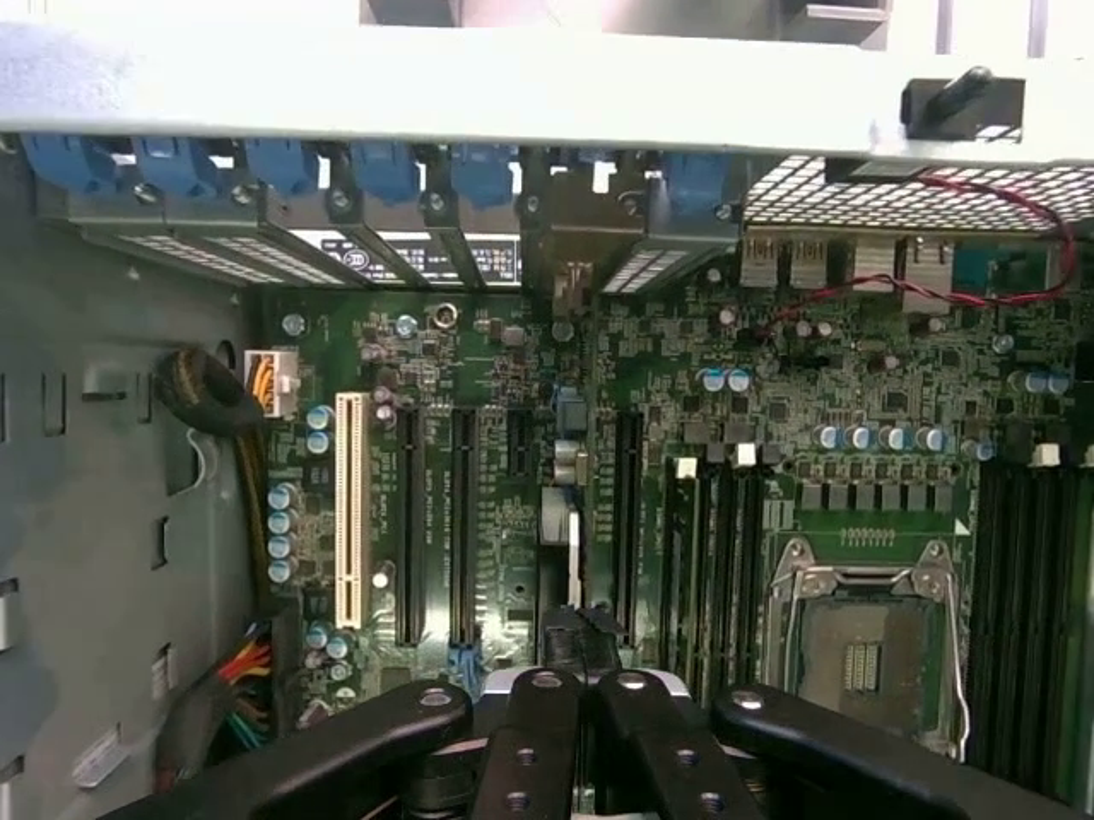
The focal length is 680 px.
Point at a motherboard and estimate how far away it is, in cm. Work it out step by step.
Position in the image: (735, 465)
Edge pixels: (268, 479), (1059, 518)
Size in the image = √((1059 − 268)² + (518 − 479)²) = 792 px
Actual size ≈ 30.6 cm
Distance = focal length × actual size ÷ size in the image = 680 × 30.6 ÷ 792 = 26.3 cm
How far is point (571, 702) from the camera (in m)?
0.101
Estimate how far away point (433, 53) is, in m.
0.100
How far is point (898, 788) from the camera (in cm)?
8.1
